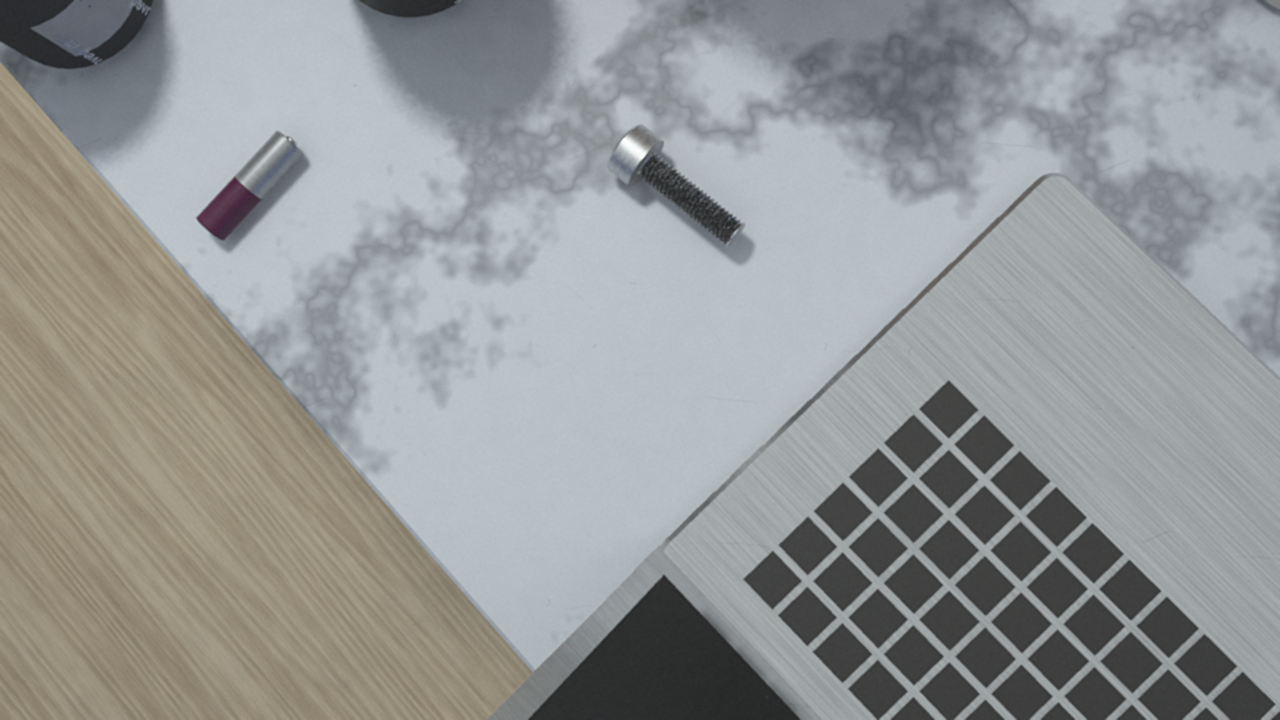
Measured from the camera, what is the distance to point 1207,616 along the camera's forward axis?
42.2cm

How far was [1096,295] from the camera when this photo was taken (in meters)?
0.435

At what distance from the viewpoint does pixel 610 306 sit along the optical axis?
461mm

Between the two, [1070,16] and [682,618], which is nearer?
[682,618]

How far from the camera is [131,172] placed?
482mm

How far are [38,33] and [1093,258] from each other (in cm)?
42.4

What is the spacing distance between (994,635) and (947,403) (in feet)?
0.294

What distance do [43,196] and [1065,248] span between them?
1168 mm

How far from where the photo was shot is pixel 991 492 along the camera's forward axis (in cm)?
43.1

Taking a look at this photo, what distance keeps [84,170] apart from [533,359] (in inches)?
39.18

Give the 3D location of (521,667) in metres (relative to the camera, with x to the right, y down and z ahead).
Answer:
(-0.123, 0.319, 1.165)

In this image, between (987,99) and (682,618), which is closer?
(682,618)

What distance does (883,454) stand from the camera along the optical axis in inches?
17.14

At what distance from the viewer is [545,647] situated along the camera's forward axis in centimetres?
45.2

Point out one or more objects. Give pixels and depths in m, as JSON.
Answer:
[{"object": "bolt", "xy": [670, 183], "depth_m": 0.448}]

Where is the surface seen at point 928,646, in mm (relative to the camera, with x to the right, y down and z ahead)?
(110, 109, 428)

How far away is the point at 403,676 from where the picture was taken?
1173mm
